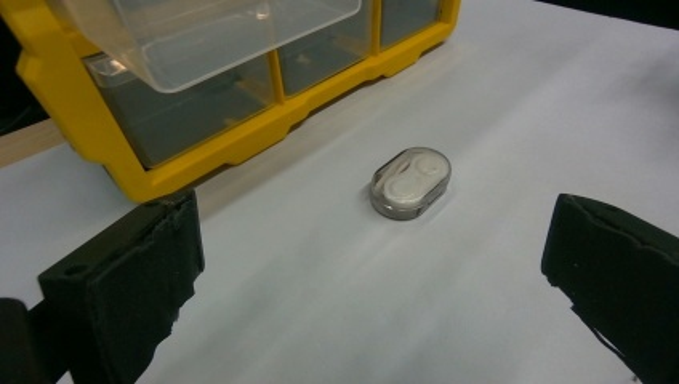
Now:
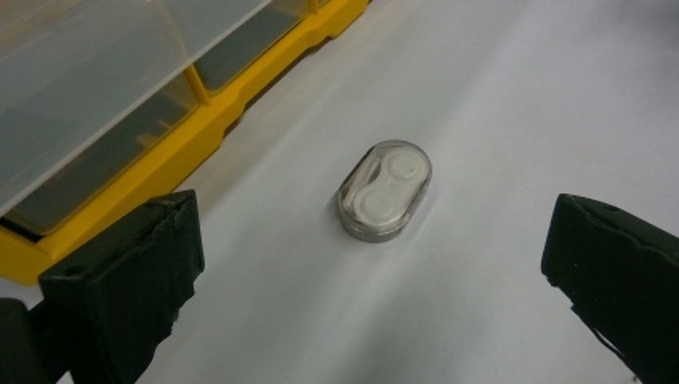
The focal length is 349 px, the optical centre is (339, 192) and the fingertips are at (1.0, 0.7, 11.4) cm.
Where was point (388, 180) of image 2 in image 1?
[414, 173]
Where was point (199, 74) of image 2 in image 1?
[282, 82]
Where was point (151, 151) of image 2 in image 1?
[232, 129]
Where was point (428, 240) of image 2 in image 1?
[441, 225]
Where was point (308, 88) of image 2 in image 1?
[360, 109]
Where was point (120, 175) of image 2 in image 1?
[208, 141]
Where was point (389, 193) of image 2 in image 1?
[413, 182]
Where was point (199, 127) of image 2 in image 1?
[272, 118]
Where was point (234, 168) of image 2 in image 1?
[292, 155]
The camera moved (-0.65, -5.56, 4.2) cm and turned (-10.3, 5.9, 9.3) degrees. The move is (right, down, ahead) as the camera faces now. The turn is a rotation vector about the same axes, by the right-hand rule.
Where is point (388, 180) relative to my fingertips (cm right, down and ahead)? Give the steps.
Same point in image 1: (414, 173)
Lens distortion: small
With the camera's turn undone = (414, 173) rotated by (10.3, -5.9, -9.3) degrees = (370, 101)
Parallax in y = 101 - 180 = -79 px
Pixels from centre = 101 - 192 = -91 px
Depth = (focal length * move down - pixels from centre * move ahead) / parallax = (349 * (-5.56) - (-91) * 4.2) / (-79) = (-1940.44 - (-382.2)) / (-79) = -1558.24 / (-79) = 19.7 cm
Right of the camera = (x - centre x) * depth / focal length = (388 - 339) * 19.7 / 349 = 2.8 cm
Down from the camera = (y - centre y) * depth / focal length = (180 - 192) * 19.7 / 349 = -0.7 cm
Offset = (right, down, depth) - fingertips = (2.8, -0.7, 19.7) - (1.0, 0.7, 11.4) = (1.8, -1.4, 8.3) cm
If I closed now, would that point be between the fingertips? no
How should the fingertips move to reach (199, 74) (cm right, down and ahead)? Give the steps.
Same point in image 1: (282, 82)
Lens distortion: small
With the camera's turn undone = (282, 82) rotated by (10.3, -5.9, -9.3) degrees = (214, 20)
Parallax in y = 20 - 74 = -54 px
Pixels from centre = 20 - 192 = -172 px
Depth = (focal length * move down - pixels from centre * move ahead) / parallax = (349 * (-5.56) - (-172) * 4.2) / (-54) = (-1940.44 - (-722.4)) / (-54) = -1218.04 / (-54) = 22.6 cm
Right of the camera = (x - centre x) * depth / focal length = (199 - 339) * 22.6 / 349 = -9.1 cm
Down from the camera = (y - centre y) * depth / focal length = (74 - 192) * 22.6 / 349 = -7.6 cm
Offset = (right, down, depth) - fingertips = (-9.1, -7.6, 22.6) - (1.0, 0.7, 11.4) = (-10.1, -8.3, 11.2) cm
If I closed now, would that point be between the fingertips? no
